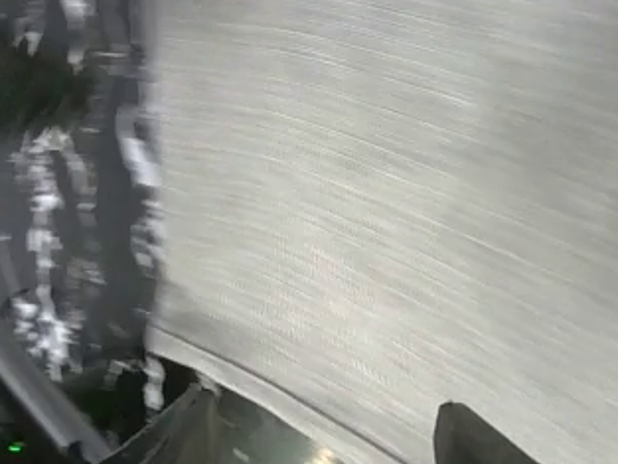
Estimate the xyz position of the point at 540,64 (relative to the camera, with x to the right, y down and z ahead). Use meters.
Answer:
(0.054, -0.039, 0.184)

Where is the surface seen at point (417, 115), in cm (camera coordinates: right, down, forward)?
(2.9, -3.1, 21.1)

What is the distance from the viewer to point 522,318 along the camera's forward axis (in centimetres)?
20.0

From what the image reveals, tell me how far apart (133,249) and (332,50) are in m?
0.156

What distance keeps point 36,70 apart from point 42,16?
0.605 ft

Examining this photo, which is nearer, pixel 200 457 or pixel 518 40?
pixel 200 457

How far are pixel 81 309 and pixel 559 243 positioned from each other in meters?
0.277

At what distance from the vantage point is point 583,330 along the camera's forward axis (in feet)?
0.618

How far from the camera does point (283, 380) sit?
28.8cm

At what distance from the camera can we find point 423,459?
0.240 m

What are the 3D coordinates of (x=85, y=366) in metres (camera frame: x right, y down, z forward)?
(-0.120, 0.072, 0.412)

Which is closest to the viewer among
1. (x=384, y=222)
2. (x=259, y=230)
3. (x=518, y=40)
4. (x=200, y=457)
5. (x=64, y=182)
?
(x=200, y=457)

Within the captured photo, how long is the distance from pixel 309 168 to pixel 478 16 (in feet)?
0.253

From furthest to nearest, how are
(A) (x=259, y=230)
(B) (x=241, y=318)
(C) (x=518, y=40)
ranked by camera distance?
(B) (x=241, y=318), (A) (x=259, y=230), (C) (x=518, y=40)

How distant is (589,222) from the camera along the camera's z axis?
0.183 meters

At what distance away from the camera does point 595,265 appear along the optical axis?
0.184 meters

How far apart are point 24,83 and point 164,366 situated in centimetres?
19.1

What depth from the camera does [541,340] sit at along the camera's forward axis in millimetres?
198

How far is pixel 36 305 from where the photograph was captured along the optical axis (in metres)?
0.439

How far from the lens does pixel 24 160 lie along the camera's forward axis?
402 mm

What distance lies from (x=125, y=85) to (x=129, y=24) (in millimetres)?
24

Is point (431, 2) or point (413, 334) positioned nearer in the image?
point (431, 2)

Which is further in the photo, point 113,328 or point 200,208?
point 113,328
